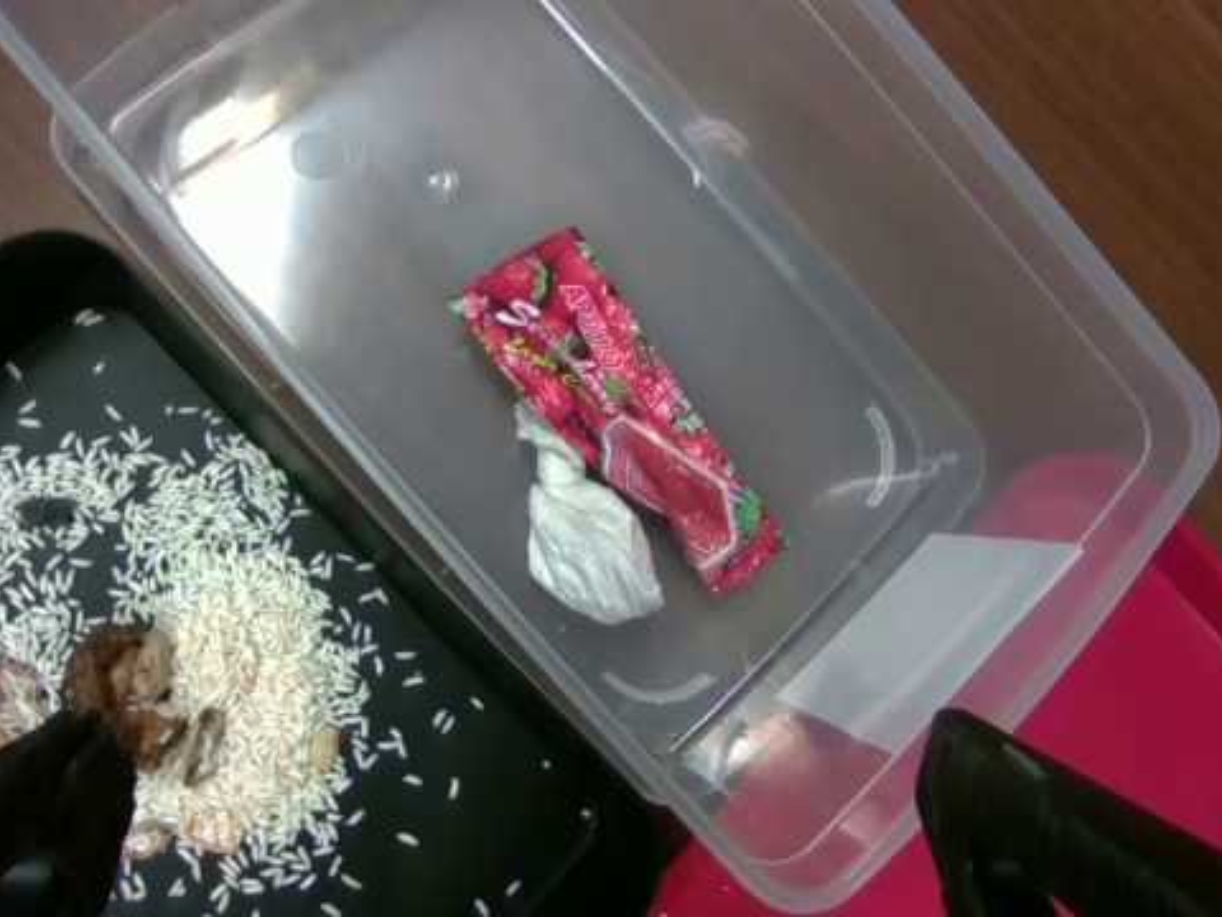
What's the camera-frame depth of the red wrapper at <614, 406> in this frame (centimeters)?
27.7 centimeters.

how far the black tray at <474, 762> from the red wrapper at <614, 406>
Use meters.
0.128 meters.

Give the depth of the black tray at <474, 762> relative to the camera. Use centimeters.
27.5 centimeters.

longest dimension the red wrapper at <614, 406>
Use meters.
0.135 meters.

